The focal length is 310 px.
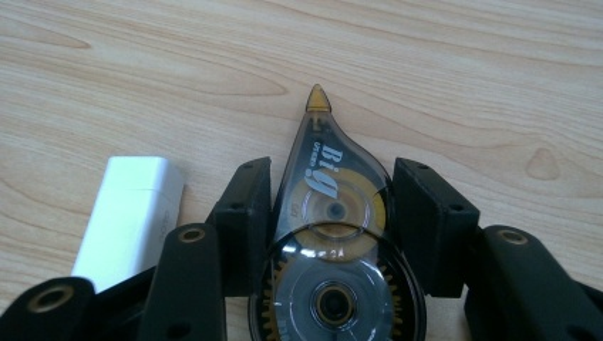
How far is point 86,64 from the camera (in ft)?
0.463

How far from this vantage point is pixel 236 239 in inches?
2.73

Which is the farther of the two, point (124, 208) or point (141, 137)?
point (141, 137)

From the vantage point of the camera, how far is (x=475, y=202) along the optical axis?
0.366ft

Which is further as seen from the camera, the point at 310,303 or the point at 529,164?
the point at 529,164

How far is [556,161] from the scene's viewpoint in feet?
0.389

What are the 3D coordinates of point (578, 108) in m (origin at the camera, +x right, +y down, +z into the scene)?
(0.116, -0.026, 0.129)

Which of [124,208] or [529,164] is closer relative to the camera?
[124,208]

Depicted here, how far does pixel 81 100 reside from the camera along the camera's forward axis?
0.435 ft

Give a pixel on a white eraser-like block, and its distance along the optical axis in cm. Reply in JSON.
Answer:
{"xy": [131, 213], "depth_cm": 8.9}

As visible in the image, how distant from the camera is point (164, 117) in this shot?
128 millimetres

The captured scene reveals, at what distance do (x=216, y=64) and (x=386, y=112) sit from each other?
0.078m

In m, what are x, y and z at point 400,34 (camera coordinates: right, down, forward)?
(0.048, -0.065, 0.148)

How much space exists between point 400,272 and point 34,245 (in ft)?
0.396

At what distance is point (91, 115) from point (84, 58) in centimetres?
3.4

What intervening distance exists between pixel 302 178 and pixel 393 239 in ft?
0.098

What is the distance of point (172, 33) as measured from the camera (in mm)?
149

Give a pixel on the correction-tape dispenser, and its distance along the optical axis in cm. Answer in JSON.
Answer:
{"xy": [332, 213], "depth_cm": 8.4}

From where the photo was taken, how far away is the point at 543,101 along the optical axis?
0.130 metres
